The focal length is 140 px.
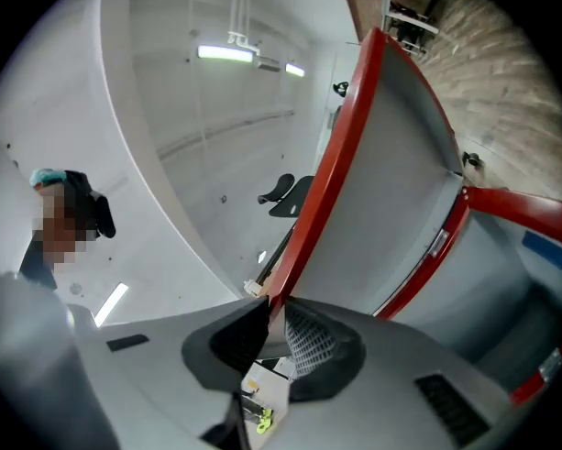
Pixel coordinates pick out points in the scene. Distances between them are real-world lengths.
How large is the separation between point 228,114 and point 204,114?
2.173ft

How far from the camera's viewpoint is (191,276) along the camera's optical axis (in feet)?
12.784

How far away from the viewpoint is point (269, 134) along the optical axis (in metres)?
4.340

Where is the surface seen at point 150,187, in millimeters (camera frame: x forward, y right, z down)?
(1006, -1233, -368)

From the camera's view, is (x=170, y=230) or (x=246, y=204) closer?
(x=170, y=230)

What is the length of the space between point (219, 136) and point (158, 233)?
255.3cm

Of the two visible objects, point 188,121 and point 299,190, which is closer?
point 299,190

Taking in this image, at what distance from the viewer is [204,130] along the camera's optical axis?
233.7cm

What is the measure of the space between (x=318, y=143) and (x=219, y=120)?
4614 mm

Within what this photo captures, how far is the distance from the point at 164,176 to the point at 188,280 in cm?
404.9

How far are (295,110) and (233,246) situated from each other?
5924 millimetres

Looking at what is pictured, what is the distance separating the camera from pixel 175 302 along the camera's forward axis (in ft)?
11.768

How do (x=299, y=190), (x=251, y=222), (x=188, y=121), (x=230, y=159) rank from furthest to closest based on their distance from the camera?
(x=251, y=222)
(x=230, y=159)
(x=188, y=121)
(x=299, y=190)

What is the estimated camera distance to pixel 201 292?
14.848 feet

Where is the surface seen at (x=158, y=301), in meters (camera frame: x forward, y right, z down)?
(2.896, -3.570, 2.227)

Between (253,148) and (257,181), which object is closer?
(253,148)

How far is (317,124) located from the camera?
15.844 ft

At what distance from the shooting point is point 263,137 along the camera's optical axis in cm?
418.3

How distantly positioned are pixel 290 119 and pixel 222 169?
3714mm

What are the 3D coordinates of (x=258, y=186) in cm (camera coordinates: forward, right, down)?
(528.9, -89.2, -150.8)

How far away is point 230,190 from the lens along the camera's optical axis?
4027mm

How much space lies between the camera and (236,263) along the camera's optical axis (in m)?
5.798

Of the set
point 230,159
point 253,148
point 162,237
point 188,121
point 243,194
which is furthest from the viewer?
point 243,194
